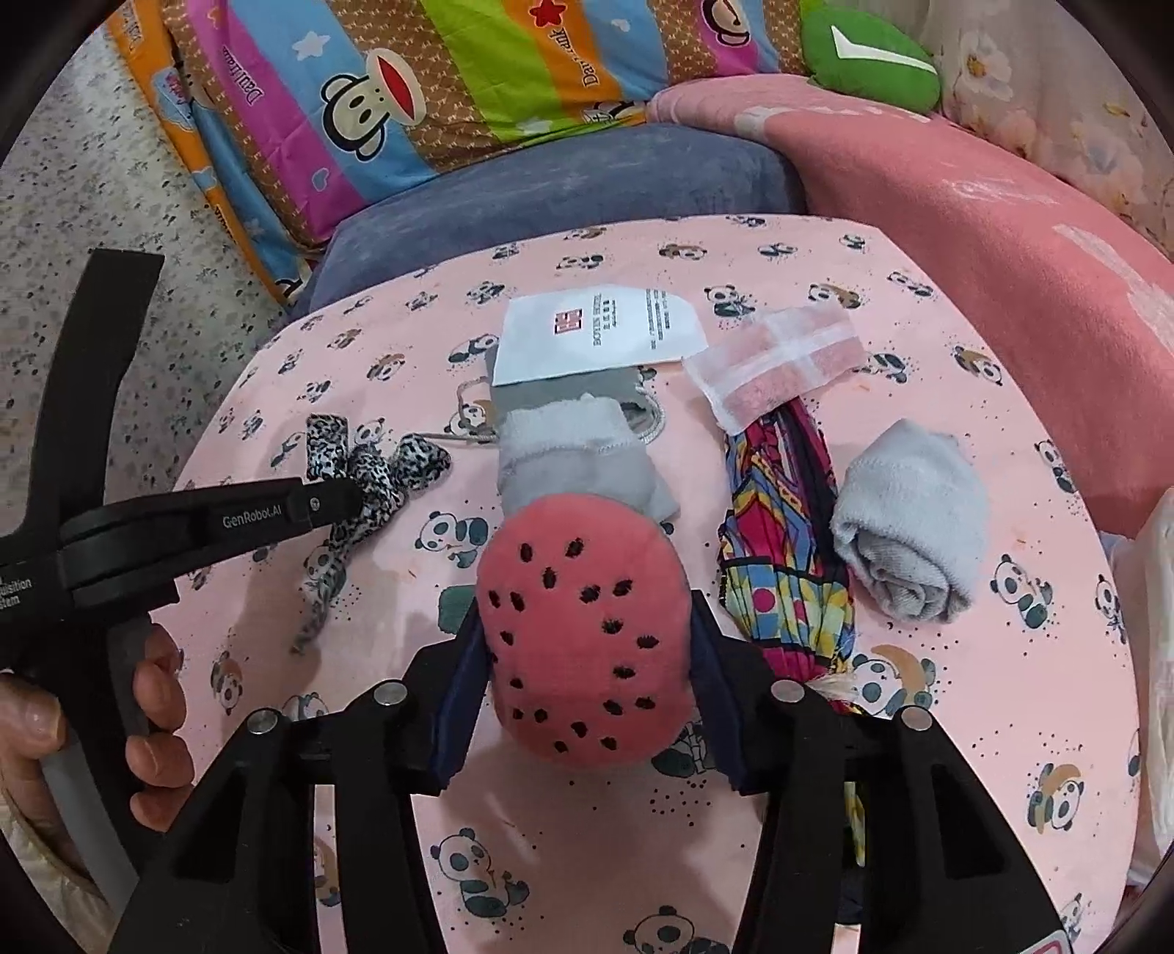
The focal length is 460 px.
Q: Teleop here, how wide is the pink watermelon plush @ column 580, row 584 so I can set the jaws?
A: 4.9 centimetres, roughly.
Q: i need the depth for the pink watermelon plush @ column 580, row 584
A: Somewhere near 10.4 centimetres.
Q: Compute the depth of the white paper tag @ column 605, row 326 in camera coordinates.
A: It's about 22.7 centimetres away.
